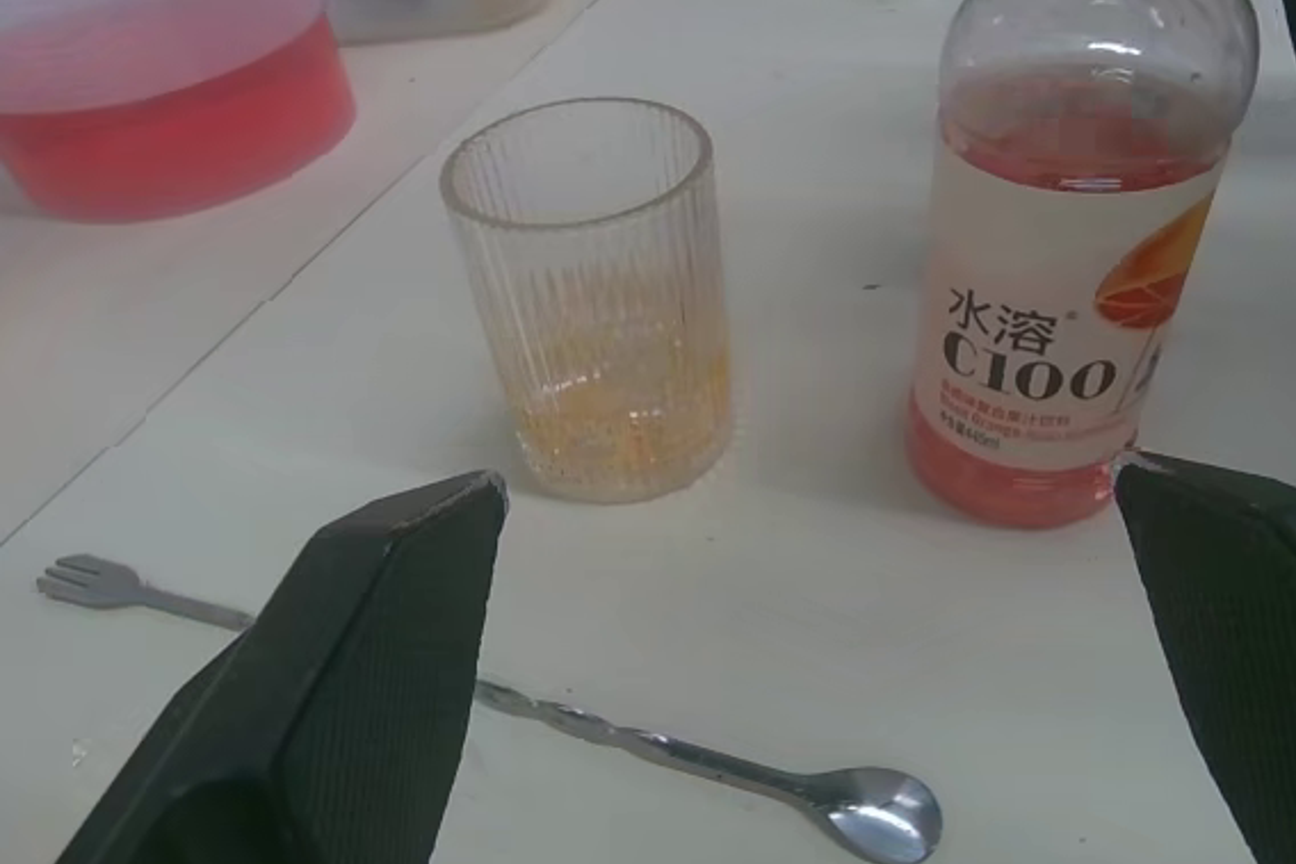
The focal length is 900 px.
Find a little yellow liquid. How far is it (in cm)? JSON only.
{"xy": [610, 413], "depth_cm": 24.5}
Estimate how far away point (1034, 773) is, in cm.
20.5
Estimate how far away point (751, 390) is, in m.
0.310
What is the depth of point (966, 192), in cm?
19.3
